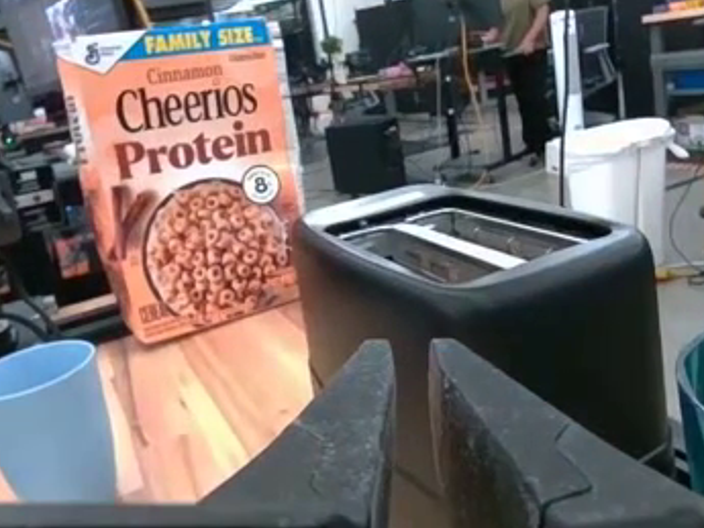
Query: Need depth of point [678, 331] from the camera. Tell me briefly.
Result: That's 230.9 centimeters.
Query: What depth does the camera see point [525, 56] at? Tell me briefly.
Result: The camera is 468.1 centimeters from point [525, 56].
Query: How far away from the viewer does point [613, 427] sit? Tell me briefly.
Result: 30.5 centimeters or so.
Query: Depth of point [503, 39] from the viewer? Tell me briefly.
Result: Maybe 449.4 centimeters.
Query: What is the distance between the camera and point [549, 288]? Tell me briefly.
Result: 27.4 centimeters or so.
Query: what's the real distance point [678, 331] to point [594, 219]
Tell me briefly.
Result: I'd say 224.3 centimeters.
